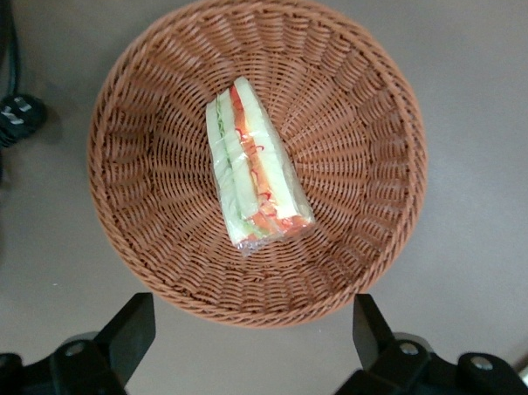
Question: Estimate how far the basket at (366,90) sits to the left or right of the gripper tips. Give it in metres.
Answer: 0.088 to the right

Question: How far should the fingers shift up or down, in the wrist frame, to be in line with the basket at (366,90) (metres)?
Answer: 0.116 up

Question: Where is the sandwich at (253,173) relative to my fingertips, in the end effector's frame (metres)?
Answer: 0.007 to the left, 0.052 up, 0.080 forward

